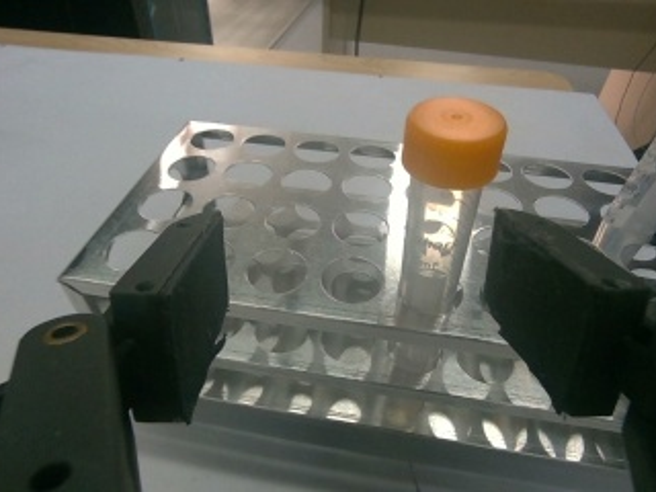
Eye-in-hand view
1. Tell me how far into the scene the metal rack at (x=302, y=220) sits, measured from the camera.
15.4 cm.
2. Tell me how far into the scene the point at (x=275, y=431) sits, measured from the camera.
17.3 cm.
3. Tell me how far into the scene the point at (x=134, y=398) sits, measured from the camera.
7.4 cm.
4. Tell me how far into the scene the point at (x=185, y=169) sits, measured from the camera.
18.3 cm.
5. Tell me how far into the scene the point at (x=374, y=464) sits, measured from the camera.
16.6 cm.
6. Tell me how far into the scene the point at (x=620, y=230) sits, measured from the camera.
15.3 cm.
